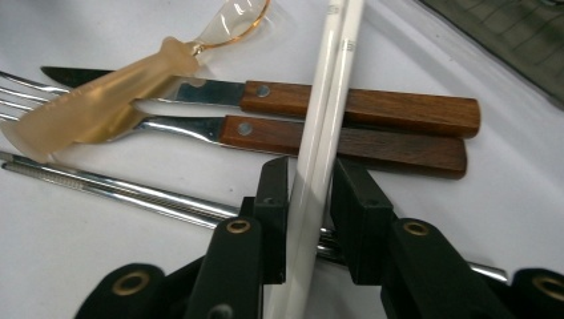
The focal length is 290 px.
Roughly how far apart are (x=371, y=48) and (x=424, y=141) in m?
0.057

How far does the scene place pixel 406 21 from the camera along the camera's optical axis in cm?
14.6

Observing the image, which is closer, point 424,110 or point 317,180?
point 317,180

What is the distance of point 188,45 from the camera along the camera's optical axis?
13.4cm

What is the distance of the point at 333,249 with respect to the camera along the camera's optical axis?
0.107 metres

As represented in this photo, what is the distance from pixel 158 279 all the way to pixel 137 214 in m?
0.074

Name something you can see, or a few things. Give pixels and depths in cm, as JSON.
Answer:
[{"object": "fork", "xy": [346, 142], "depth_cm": 11.0}, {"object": "knife", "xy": [359, 105], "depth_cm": 11.7}]

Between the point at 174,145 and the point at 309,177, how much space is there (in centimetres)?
7.0

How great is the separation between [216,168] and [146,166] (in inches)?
1.20

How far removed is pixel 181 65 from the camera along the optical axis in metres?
0.132

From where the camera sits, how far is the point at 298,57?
0.141 m

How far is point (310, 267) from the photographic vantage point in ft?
0.276

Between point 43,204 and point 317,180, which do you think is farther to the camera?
point 43,204

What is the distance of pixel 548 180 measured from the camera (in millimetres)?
114

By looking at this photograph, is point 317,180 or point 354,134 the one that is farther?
point 354,134

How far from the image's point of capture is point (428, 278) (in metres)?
0.050

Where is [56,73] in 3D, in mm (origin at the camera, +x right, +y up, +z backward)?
(-112, 43, -143)

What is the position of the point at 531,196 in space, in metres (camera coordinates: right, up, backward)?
(0.097, -0.014, -0.112)
